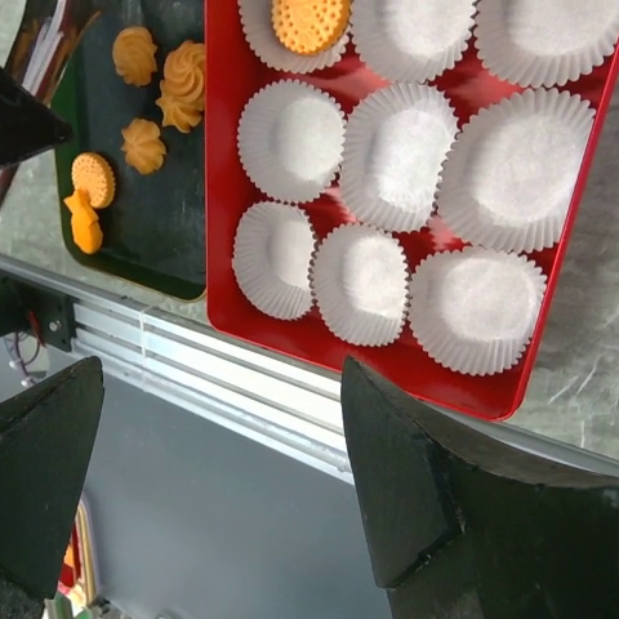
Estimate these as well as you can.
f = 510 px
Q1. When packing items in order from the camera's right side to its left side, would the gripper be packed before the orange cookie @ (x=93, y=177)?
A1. Yes.

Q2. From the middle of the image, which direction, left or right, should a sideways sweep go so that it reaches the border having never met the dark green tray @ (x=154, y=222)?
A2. Right.

